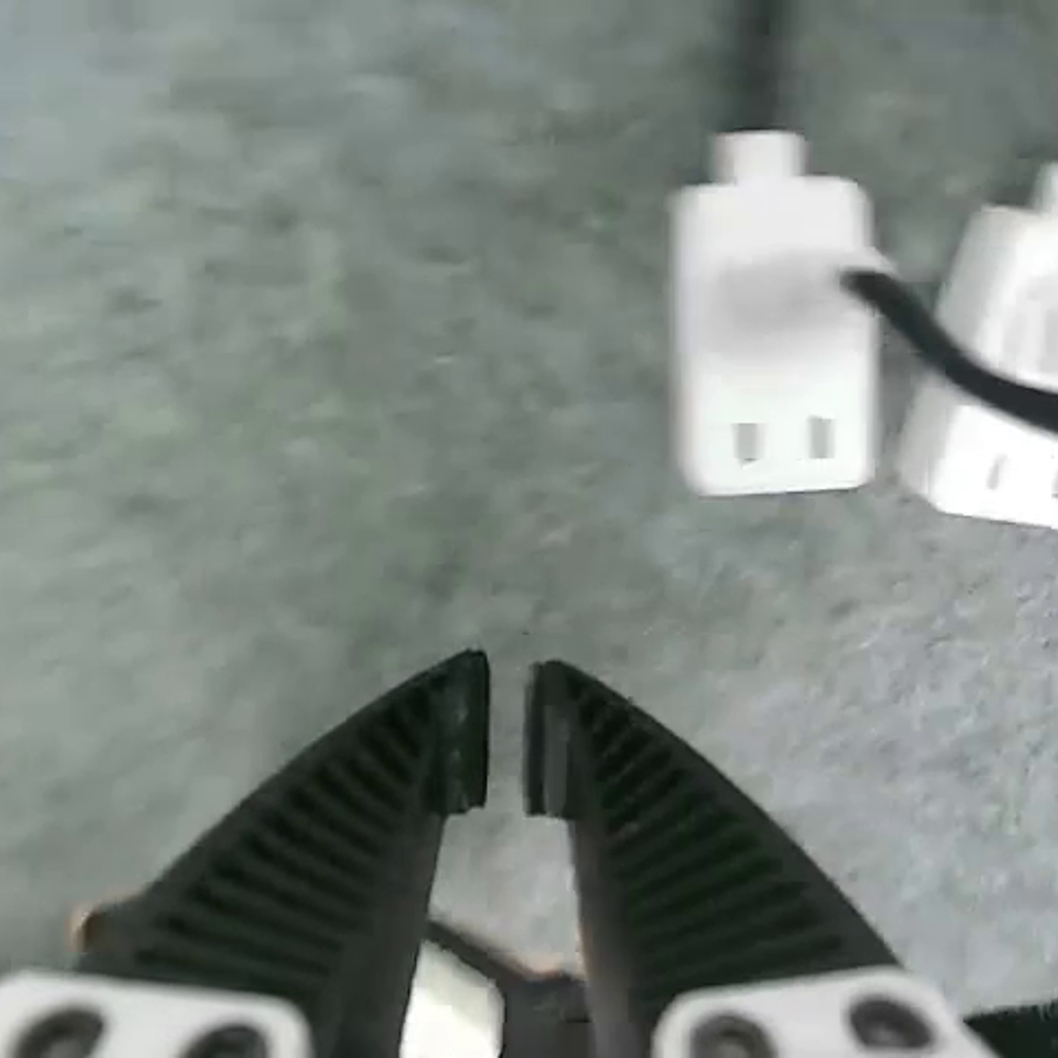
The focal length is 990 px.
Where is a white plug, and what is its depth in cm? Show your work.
Location: (774, 347)
Opposite edges: (775, 133), (775, 492)
Size in pixels = 492 - 133 = 359 px
True size ~ 5.7 cm
Distance from the camera = focal length * true size / size in pixels = 990 * 5.7 / 359 = 15.7 cm
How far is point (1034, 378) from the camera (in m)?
0.15
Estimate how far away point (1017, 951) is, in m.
0.24
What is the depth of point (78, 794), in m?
0.22
